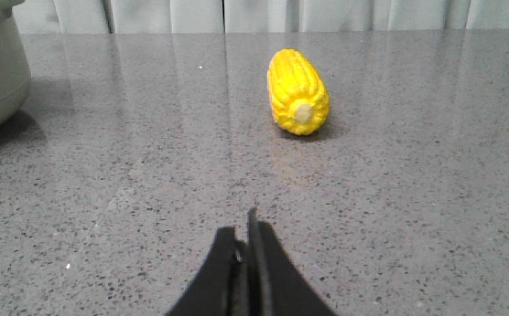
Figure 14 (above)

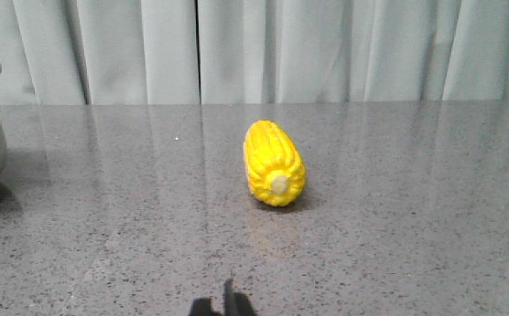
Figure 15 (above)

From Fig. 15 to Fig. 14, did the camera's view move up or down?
down
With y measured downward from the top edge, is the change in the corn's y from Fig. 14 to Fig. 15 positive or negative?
positive
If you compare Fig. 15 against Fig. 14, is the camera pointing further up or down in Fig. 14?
down
